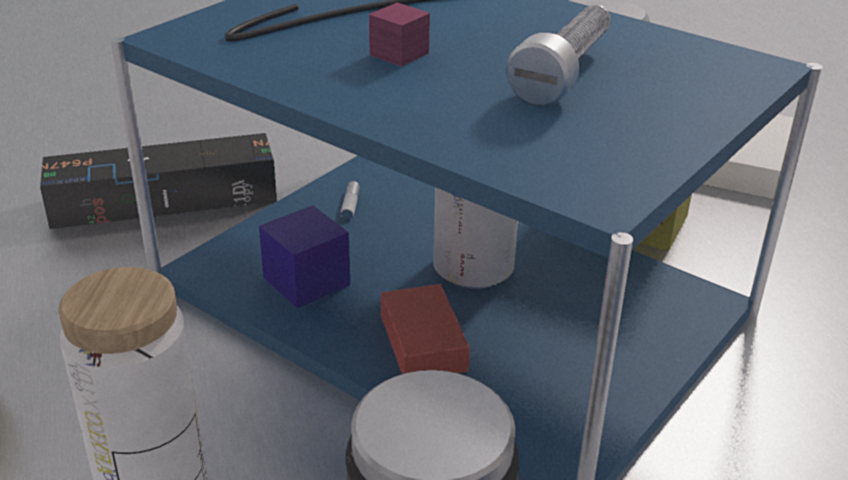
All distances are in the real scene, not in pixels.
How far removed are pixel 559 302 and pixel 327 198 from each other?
22.5 centimetres

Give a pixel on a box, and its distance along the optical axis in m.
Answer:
(169, 178), 0.809 m

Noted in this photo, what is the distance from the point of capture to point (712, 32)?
1181 mm

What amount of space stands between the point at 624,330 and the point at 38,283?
1.420 feet

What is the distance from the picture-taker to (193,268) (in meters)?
0.74

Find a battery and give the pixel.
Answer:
(350, 200)

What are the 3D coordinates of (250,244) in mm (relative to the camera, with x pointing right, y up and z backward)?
(-134, -3, -770)

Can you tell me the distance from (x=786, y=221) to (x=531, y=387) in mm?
326

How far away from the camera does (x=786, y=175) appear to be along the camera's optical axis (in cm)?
66.0

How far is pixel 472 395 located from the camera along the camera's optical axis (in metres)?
0.45

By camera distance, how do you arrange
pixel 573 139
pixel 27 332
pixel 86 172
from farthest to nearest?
pixel 86 172, pixel 27 332, pixel 573 139

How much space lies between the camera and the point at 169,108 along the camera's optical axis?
0.99 metres

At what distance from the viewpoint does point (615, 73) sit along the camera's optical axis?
60.6 centimetres

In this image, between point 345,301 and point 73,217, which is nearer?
point 345,301

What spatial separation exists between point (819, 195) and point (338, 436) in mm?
500

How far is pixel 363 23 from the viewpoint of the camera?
667 mm

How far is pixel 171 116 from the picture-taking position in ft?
3.20

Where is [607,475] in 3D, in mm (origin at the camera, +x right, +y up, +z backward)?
(107, -137, -578)

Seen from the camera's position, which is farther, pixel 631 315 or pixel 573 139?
pixel 631 315
